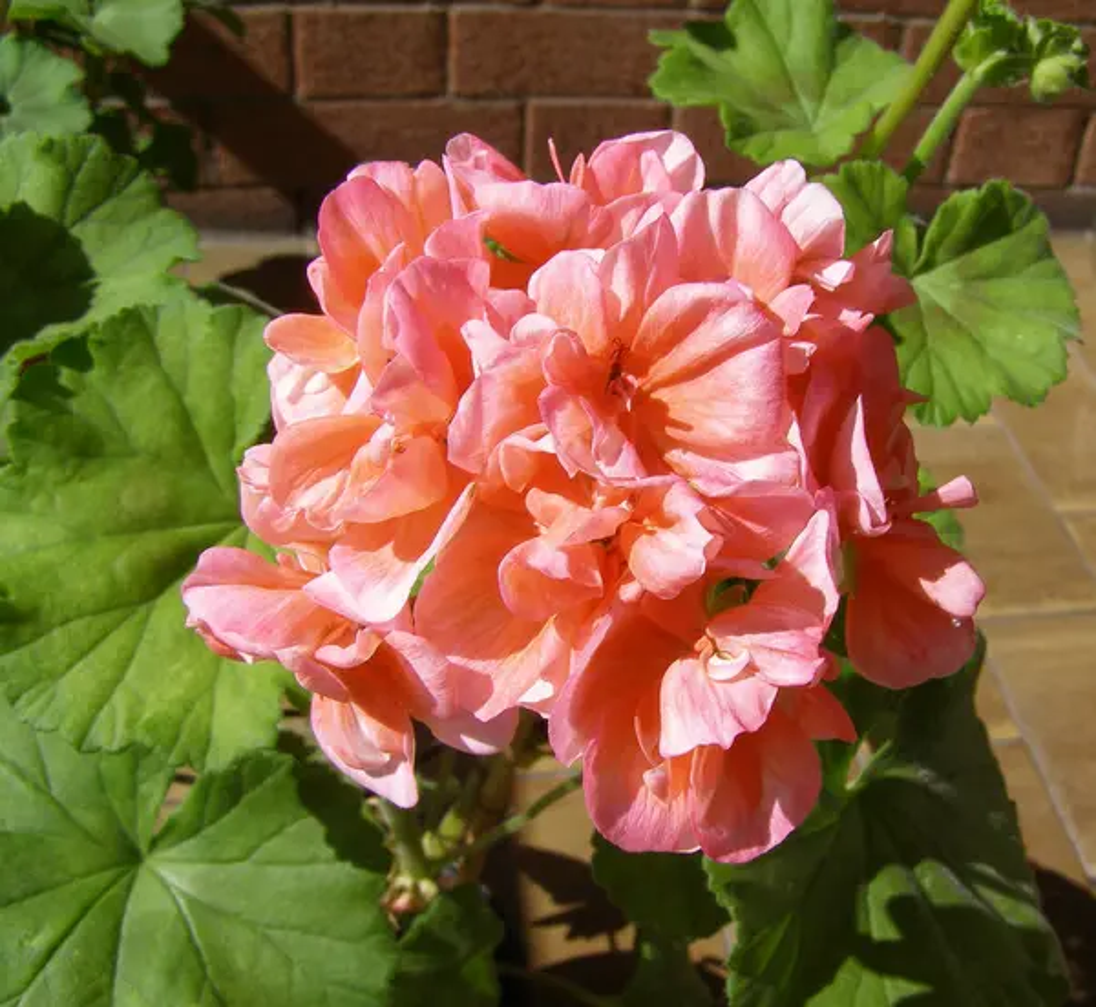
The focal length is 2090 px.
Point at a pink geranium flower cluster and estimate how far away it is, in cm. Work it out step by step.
Position in the image: (594, 488)
Edges: (271, 368), (972, 631)
Span in pixels = √((972 - 271)² + (631 - 368)²) = 749 px
Actual span ≈ 9.7 cm
Distance from the camera = focal length × actual span / span in pixels = 2090 × 9.7 / 749 = 27.1 cm
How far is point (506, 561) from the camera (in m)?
0.264
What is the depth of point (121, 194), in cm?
39.3
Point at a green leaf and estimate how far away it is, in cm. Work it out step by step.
Position in the image: (985, 307)
Edges: (967, 419), (1005, 183)
Span in pixels = √((1005 - 967)² + (419 - 183)²) = 239 px
Actual span ≈ 4.5 cm
Distance from the camera = focal length × actual span / span in pixels = 2090 × 4.5 / 239 = 39.4 cm
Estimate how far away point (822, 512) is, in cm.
26.7
